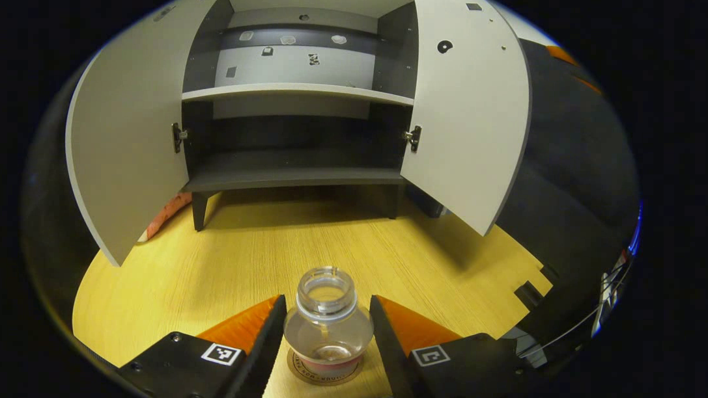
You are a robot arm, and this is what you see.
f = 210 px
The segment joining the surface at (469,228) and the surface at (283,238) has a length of 0.434 m.
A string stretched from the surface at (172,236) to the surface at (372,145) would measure 0.548 m.
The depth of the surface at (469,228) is 0.465 m.
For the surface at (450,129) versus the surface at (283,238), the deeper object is the surface at (283,238).
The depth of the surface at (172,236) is 0.290 m.
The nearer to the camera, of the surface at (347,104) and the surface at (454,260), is the surface at (454,260).
